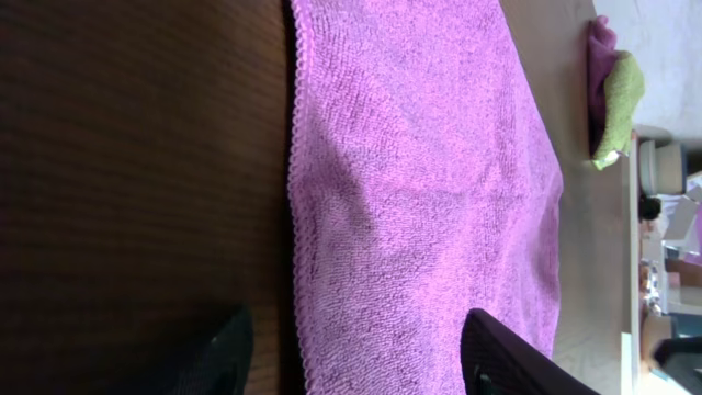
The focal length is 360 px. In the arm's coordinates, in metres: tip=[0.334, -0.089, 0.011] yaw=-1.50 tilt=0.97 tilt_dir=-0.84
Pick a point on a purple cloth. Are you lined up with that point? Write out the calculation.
Purple cloth: at (425, 182)
Going straight down, the gripper lands at: (295, 309)
Gap right in the image ≈ 0.071 m
Gap up in the image ≈ 0.046 m
Image right, in the arm's axes = (cos(yaw), sin(yaw)) = (cos(-1.50), sin(-1.50)) = (0.071, -0.997)
Image up, in the arm's axes = (-sin(yaw), cos(yaw)) = (0.997, 0.071)
Move = gap right × image right + gap up × image up = 0.071 × (0.071, -0.997) + 0.046 × (0.997, 0.071) = (0.051, -0.068) m
Goal = tip + move = (0.334, -0.089) + (0.051, -0.068) = (0.385, -0.157) m
Distance to move = √(0.051² + (-0.068)²) = 0.085 m
Lined up (within 0.02 m)? 0.085 ≥ 0.02, so no
